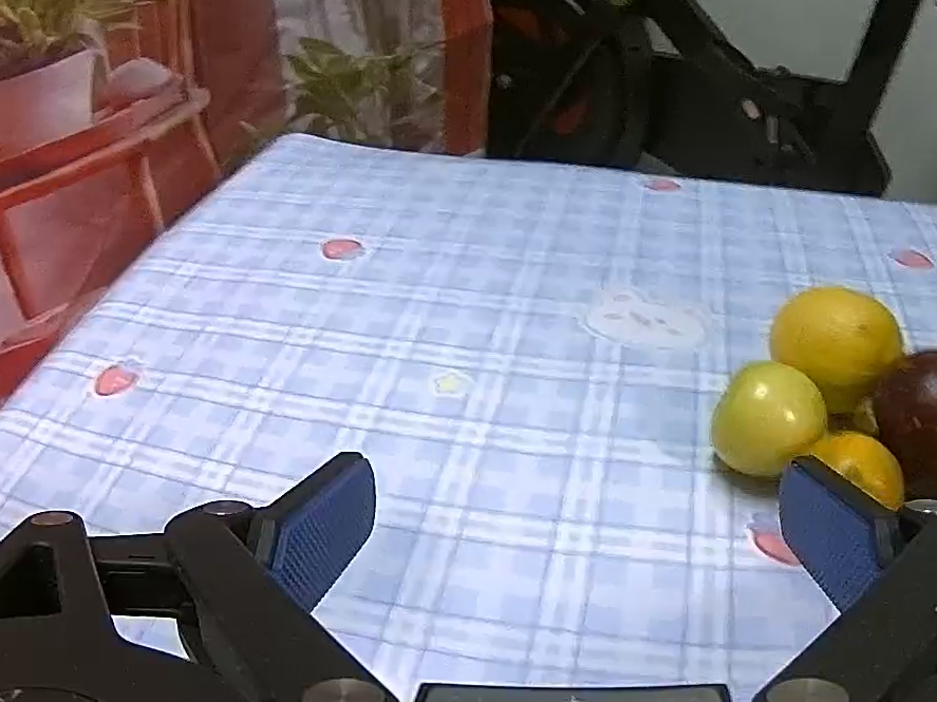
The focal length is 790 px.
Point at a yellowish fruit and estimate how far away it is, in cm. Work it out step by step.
Pixel: (768, 416)
Endpoints: (723, 460), (806, 376)
Size in the image = √((806 - 723)² + (460 - 376)²) = 118 px
Physical size ≈ 4.6 cm
Depth = focal length × physical size / size in the image = 790 × 4.6 / 118 = 30.8 cm
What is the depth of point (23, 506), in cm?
27.4
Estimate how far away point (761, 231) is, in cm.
49.8
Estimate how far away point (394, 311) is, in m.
0.41
